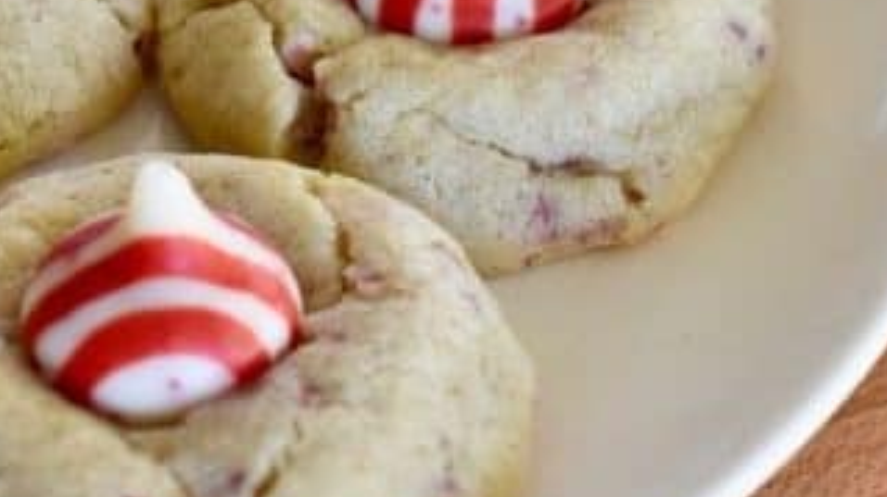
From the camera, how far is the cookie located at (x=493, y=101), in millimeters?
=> 342 millimeters
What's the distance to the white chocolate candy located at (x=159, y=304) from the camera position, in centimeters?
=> 31.2 centimeters
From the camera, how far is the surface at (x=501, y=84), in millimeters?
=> 343 millimeters
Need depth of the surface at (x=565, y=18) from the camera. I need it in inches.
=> 14.0 inches
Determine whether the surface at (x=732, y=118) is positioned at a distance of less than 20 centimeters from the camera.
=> no
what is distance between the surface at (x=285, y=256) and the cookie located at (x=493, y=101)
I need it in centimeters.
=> 2.6 centimeters
